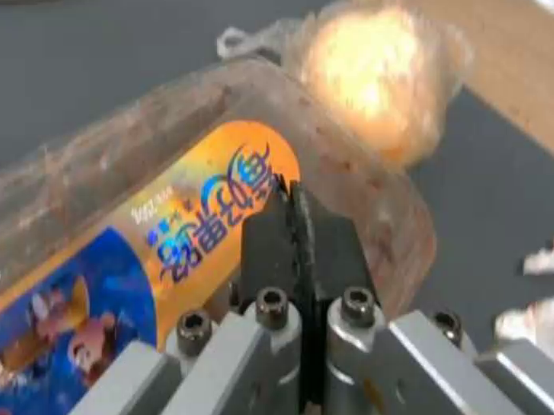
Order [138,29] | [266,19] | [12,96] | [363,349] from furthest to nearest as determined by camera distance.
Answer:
[266,19] → [138,29] → [12,96] → [363,349]

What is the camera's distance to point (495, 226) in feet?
0.71

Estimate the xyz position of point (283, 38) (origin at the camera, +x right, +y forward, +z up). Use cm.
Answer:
(0.4, 25.0, 8.2)

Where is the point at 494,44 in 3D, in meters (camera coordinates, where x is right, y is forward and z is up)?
(0.190, 0.352, 0.108)

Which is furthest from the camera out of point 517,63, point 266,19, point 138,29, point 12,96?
point 517,63

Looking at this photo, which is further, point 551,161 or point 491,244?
point 551,161

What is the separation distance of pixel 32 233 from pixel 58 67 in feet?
0.30

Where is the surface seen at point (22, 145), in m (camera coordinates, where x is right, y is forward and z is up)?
(-0.116, 0.171, 0.022)

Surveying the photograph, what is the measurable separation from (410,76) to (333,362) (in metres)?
0.14

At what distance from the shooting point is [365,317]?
9.5 centimetres

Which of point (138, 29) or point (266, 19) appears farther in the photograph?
point (266, 19)

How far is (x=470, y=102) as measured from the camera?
0.28 metres

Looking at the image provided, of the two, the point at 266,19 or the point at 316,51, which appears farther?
the point at 266,19

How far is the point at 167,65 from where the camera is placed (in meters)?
0.23

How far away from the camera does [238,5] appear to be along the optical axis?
0.28 m

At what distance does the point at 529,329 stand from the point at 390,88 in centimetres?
10.1

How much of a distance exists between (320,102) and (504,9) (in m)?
0.31

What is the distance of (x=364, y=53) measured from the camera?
19.6 centimetres

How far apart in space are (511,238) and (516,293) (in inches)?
1.16

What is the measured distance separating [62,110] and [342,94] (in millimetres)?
140

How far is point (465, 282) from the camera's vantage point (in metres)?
0.19

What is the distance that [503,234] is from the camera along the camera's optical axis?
0.21 metres

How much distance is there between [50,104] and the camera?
7.42 inches
